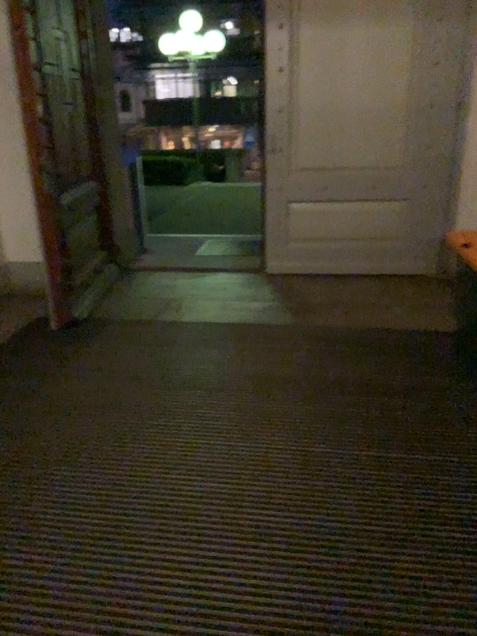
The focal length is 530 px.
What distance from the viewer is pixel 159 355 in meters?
3.26

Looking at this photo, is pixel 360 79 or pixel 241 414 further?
pixel 360 79

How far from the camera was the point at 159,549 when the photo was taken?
5.98 feet

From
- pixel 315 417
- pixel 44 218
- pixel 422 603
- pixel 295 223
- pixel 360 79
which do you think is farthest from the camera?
pixel 295 223

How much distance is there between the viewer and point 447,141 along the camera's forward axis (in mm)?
4172

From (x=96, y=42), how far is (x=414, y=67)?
9.20ft

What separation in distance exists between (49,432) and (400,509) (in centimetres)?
158

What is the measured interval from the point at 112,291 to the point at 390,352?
229 cm

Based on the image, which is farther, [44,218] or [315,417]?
[44,218]

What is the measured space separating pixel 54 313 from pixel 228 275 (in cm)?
159

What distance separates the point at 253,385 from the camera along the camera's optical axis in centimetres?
290

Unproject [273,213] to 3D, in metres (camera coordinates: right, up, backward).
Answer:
(0.31, 0.85, -4.65)

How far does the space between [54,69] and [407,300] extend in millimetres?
3093

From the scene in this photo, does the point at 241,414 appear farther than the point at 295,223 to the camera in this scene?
No

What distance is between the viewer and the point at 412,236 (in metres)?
4.54

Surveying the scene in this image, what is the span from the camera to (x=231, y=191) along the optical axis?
480 centimetres

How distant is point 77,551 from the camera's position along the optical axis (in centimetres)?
182

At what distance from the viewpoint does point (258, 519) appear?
1.95 m

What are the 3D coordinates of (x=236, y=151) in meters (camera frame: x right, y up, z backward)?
(-0.01, 1.41, -4.72)

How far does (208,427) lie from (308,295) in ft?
6.42

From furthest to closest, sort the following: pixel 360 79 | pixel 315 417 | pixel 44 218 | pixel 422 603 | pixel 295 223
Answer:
1. pixel 295 223
2. pixel 360 79
3. pixel 44 218
4. pixel 315 417
5. pixel 422 603

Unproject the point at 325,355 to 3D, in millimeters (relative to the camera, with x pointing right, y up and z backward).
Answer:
(533, -268, -3227)

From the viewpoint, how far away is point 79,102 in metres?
4.42
